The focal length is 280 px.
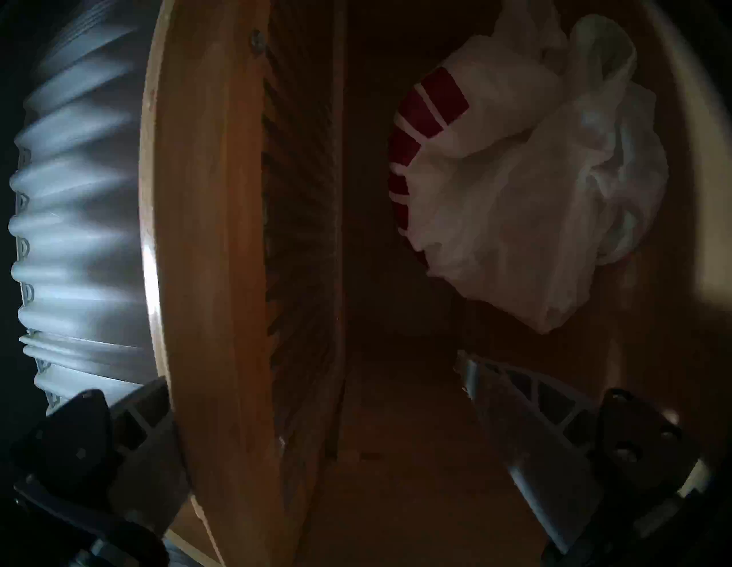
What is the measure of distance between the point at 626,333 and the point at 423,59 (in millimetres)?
357

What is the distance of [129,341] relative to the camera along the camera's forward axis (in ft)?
3.259

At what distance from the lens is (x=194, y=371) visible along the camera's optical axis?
63 millimetres

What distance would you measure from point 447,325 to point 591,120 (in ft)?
0.996

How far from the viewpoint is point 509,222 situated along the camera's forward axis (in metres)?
0.138

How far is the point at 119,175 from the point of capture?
912 mm

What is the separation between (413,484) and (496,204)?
165 millimetres

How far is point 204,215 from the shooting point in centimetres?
6.0

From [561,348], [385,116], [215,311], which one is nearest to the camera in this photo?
[215,311]

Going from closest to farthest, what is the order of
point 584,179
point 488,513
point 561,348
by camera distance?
point 584,179 < point 488,513 < point 561,348

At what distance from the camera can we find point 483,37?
0.504 ft

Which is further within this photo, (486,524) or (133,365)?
(133,365)

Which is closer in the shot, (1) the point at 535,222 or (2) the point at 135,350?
(1) the point at 535,222

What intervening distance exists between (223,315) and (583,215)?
0.139 m

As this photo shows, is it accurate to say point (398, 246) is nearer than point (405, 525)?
No

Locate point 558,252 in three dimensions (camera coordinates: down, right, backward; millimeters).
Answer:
(-13, 88, -116)

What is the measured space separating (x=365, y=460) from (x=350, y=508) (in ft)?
0.121

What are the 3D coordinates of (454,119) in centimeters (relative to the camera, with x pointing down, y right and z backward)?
(-9.2, 5.2, -14.7)

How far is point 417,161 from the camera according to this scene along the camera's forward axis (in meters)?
0.155

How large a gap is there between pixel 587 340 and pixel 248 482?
0.168 m

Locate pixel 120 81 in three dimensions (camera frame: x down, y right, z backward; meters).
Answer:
(-0.793, -0.951, -0.827)

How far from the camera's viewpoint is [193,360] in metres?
0.063

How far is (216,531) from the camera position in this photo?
6.5cm
